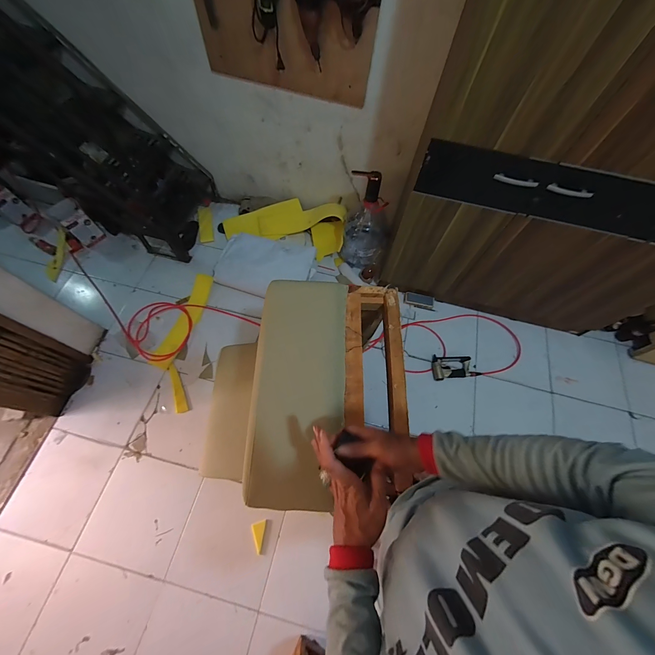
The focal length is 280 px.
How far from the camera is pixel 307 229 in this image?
70.73 inches

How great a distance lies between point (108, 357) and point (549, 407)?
227.5 centimetres

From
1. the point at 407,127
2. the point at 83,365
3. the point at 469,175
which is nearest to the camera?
the point at 469,175

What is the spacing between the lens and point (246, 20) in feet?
3.57

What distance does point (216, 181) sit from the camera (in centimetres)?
184.9

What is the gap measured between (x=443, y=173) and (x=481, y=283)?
27.36 inches

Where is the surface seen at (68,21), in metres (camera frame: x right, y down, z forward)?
(-1.143, -1.346, 1.252)

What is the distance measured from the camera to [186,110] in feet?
4.87

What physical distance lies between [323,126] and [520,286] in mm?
1264

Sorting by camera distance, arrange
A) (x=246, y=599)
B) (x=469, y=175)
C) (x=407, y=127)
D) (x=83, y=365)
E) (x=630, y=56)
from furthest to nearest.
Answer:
(x=83, y=365) → (x=407, y=127) → (x=246, y=599) → (x=469, y=175) → (x=630, y=56)

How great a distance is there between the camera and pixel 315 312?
0.76 meters

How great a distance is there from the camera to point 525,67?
2.360 ft

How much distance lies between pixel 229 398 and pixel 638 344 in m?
2.12

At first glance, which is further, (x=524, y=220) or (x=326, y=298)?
(x=524, y=220)

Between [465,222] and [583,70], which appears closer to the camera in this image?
[583,70]

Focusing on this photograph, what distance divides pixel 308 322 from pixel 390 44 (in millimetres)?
1127

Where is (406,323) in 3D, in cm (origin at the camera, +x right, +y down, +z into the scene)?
(45.0, -2.5, 161.7)

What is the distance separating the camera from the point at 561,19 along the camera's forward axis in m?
0.64

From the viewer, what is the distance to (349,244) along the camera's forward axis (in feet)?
5.52

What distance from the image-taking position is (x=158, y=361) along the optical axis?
1464mm

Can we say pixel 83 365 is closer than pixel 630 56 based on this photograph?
No

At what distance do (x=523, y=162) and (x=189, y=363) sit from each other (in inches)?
64.03

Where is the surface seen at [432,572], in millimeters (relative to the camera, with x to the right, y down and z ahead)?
(106, 246, 286)
